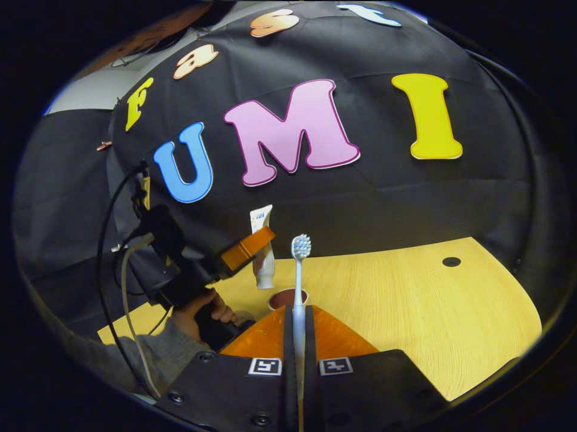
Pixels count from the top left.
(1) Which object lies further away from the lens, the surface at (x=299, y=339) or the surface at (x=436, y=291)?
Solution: The surface at (x=436, y=291) lies farther out.
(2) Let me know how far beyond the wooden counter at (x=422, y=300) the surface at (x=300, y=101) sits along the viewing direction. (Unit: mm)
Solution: Just about 164 millimeters.
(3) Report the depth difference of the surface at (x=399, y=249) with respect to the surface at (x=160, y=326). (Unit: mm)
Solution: 159 millimeters, approximately.
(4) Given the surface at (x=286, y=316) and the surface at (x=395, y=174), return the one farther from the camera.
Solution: The surface at (x=395, y=174) sits farther back.
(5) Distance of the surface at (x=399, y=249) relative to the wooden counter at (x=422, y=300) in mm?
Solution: Around 277 millimeters.
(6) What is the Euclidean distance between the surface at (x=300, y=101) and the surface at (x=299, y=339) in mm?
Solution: 564 millimeters or so.
